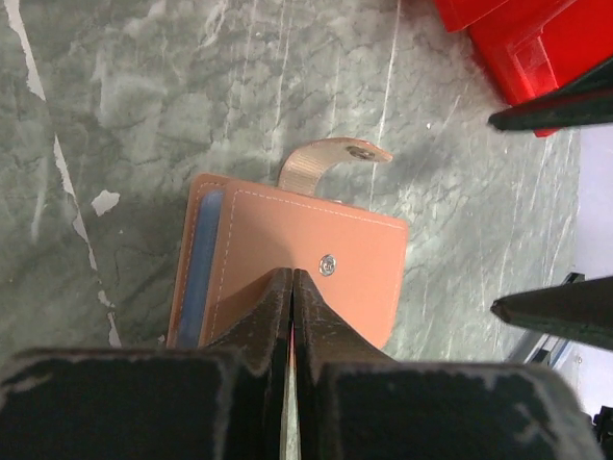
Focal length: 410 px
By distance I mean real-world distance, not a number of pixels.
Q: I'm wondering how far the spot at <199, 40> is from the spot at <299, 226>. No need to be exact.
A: roughly 8cm
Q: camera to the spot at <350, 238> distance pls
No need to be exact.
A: roughly 17cm
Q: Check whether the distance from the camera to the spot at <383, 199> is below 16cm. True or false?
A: false
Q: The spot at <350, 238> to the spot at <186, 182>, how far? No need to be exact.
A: roughly 7cm
